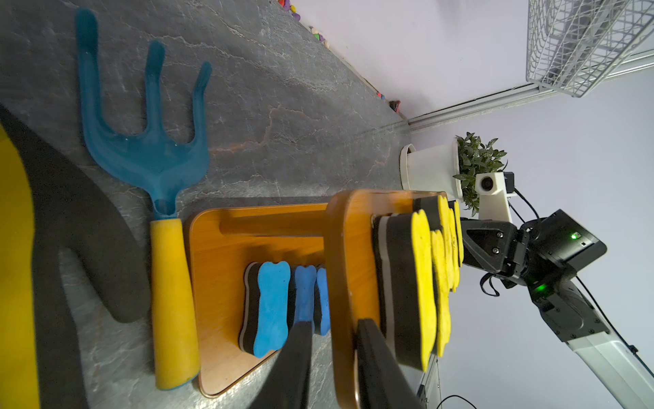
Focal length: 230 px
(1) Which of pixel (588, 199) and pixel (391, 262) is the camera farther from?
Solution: pixel (588, 199)
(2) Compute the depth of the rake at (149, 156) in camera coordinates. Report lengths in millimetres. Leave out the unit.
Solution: 151
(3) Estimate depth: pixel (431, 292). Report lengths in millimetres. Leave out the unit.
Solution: 121
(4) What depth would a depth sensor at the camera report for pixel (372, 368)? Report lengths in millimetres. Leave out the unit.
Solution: 66
